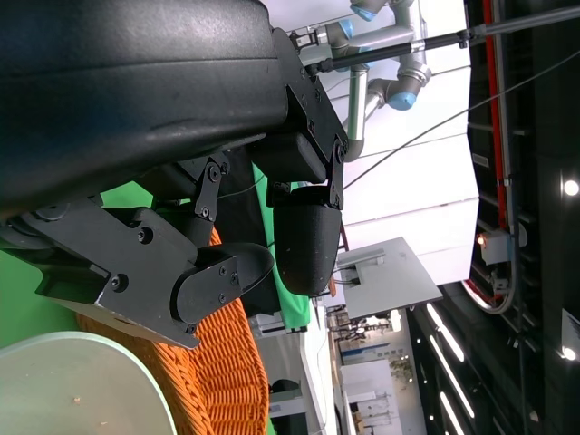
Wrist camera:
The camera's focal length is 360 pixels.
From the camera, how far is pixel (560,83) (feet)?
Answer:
9.0
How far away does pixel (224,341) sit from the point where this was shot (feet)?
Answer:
1.5
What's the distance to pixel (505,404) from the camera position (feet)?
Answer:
15.8
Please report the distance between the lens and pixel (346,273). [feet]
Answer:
5.2
